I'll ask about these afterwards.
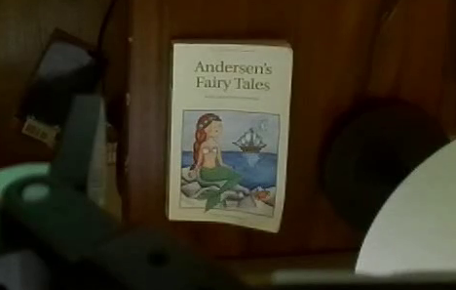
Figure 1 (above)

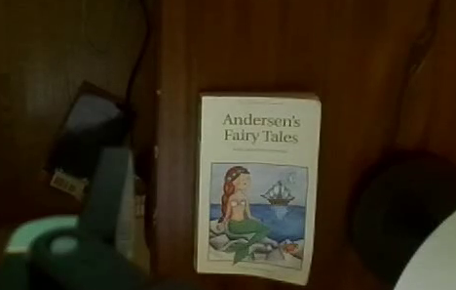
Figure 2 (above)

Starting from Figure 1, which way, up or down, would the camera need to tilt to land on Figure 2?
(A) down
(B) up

B

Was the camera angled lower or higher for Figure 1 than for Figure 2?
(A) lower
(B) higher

A

